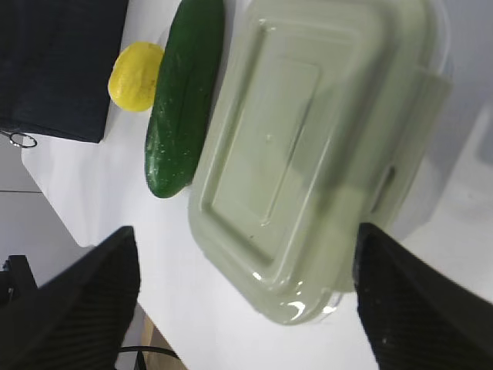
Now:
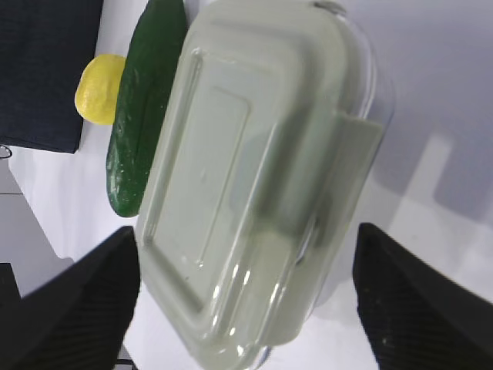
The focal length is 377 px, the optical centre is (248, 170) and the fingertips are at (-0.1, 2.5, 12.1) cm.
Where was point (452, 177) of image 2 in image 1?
out of view
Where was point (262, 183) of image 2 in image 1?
[337, 139]
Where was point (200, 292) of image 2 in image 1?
[268, 248]
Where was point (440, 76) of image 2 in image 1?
out of view
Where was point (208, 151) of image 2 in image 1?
[274, 116]
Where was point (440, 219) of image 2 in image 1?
[491, 179]
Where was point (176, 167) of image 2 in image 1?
[238, 135]
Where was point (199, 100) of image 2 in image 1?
[263, 70]
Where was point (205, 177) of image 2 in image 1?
[271, 140]
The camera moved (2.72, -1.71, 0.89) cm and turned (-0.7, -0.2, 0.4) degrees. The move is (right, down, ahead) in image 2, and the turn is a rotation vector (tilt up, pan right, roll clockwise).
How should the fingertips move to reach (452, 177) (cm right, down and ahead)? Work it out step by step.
Same point in image 1: out of view, so can't triangulate
Estimated depth ≈ 13.5 cm
Right of the camera = (x - centre x) · depth / focal length = (452 - 248) · 13.5 / 377 = 7.3 cm
Down from the camera = (y - centre y) · depth / focal length = (177 - 170) · 13.5 / 377 = 0.3 cm
From the fingertips = (right, down, depth) - fingertips = (7.3, 0.3, 13.5) - (-0.1, 2.5, 12.1) = (7.4, -2.2, 1.4) cm
Between the fingers? no
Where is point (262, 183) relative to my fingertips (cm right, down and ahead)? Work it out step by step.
Same point in image 1: (337, 139)
Lens distortion: small
With the camera's turn undone = (337, 139) rotated by (0.7, 0.2, -0.4) degrees = (338, 134)
Parallax in x = 338 - 262 = 76 px
Pixels from centre = 338 - 248 = 90 px
Depth = (focal length · move right - pixels from centre · move ahead) / parallax = (377 · 2.72 - 90 · 0.89) / 76 = (1025.44 - 80.1) / 76 = 945.34 / 76 = 12.4 cm
Right of the camera = (x - centre x) · depth / focal length = (262 - 248) · 12.4 / 377 = 0.5 cm
Down from the camera = (y - centre y) · depth / focal length = (183 - 170) · 12.4 / 377 = 0.4 cm
From the fingertips = (right, down, depth) - fingertips = (0.5, 0.4, 12.4) - (-0.1, 2.5, 12.1) = (0.6, -2.1, 0.3) cm
Between the fingers? maybe
